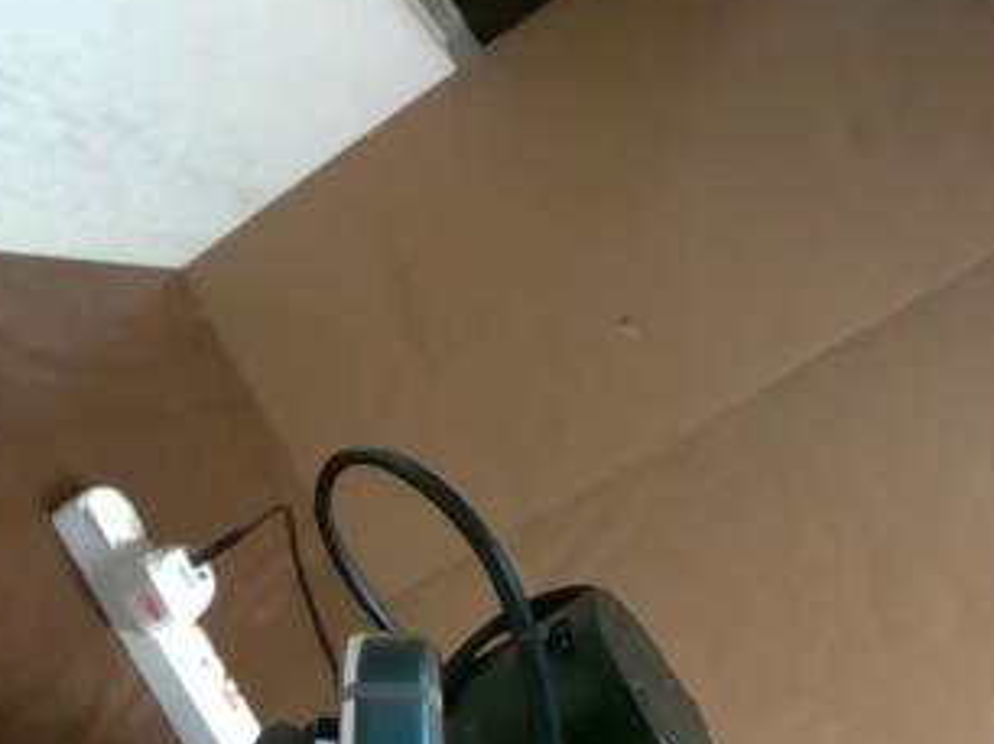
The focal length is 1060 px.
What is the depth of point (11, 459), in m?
0.687
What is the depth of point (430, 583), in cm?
106.0
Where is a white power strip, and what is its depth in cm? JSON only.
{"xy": [154, 589], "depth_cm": 65.2}
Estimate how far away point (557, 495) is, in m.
1.016
